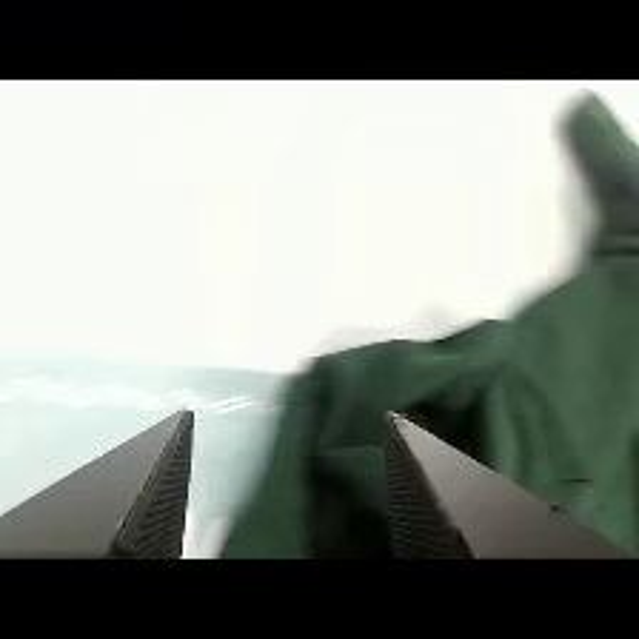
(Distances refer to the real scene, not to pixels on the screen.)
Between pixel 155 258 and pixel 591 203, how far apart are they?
35.3cm

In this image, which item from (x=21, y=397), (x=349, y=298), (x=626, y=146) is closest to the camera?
(x=21, y=397)

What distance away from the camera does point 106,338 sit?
31.0 cm

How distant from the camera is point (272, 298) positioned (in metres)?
0.359

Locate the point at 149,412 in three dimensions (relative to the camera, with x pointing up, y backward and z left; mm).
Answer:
(-38, -320, 69)

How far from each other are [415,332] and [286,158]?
13.0 centimetres

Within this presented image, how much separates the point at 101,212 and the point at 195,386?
93mm

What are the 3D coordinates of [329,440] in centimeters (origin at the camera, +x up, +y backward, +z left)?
(-6.0, -37.4, -1.7)

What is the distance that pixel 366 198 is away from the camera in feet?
1.301

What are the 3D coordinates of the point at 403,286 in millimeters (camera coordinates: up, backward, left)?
(26, -411, -63)

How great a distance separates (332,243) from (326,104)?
0.258 feet

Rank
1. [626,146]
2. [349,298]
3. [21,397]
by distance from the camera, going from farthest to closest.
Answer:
[626,146]
[349,298]
[21,397]

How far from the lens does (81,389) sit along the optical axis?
11.91 inches

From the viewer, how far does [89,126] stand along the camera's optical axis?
1.011 ft

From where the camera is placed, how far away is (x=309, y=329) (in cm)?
37.2

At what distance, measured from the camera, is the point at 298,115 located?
0.372m

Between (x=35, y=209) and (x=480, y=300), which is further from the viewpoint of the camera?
(x=480, y=300)

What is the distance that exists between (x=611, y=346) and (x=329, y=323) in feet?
0.744

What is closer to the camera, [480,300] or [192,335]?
[192,335]

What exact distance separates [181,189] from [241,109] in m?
0.057

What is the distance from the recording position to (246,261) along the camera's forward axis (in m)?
0.351

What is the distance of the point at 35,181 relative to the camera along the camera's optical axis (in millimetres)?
294

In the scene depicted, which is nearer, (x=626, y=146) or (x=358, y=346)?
(x=358, y=346)
